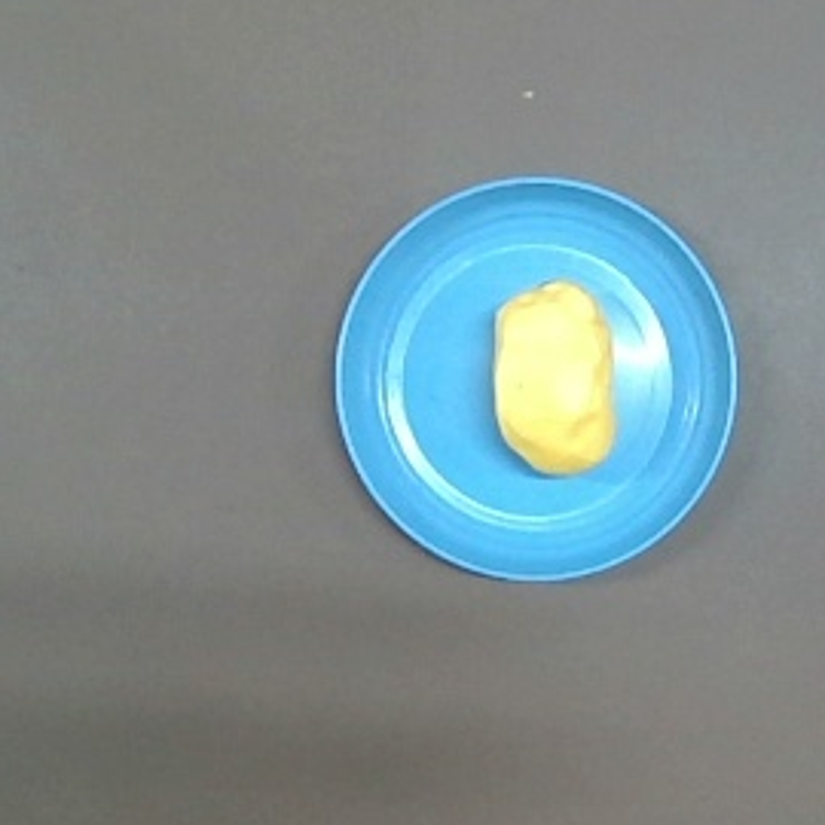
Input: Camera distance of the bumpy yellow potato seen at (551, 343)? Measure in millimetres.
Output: Approx. 552 mm.
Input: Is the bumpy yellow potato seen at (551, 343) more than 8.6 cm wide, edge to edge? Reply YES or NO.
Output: NO.
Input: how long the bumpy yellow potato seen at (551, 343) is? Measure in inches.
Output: Approx. 3.6 in.
